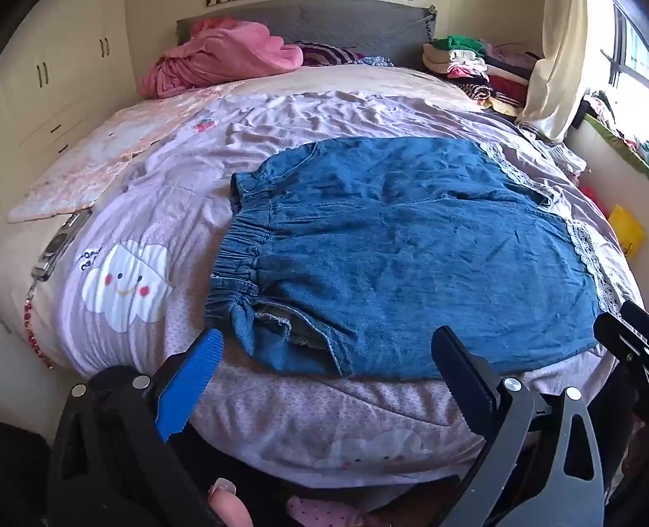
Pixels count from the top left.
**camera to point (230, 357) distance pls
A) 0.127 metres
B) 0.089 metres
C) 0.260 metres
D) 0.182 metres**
D) 0.182 metres

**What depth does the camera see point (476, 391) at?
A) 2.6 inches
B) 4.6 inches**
A) 2.6 inches

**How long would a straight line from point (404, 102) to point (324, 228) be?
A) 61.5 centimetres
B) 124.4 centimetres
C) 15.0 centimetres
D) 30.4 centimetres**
A) 61.5 centimetres

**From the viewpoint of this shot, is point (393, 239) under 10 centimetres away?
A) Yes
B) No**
B) No

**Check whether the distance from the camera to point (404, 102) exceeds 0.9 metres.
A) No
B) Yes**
A) No

